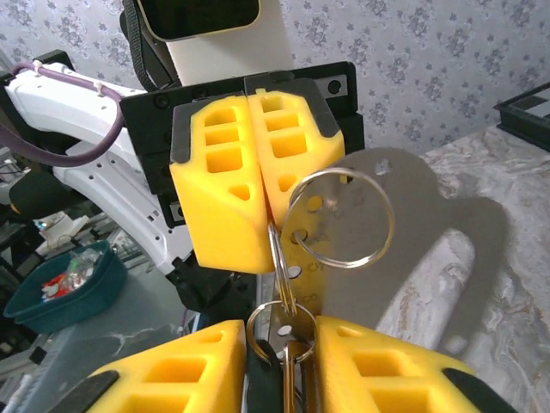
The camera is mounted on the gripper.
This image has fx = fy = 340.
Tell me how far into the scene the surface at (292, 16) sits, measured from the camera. 23.6 in from the camera.
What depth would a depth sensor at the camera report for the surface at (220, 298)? 18.4 in.
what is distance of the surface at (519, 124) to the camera I'd estimate 22.3 in.
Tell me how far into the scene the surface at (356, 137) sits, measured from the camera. 6.0 in, roughly.
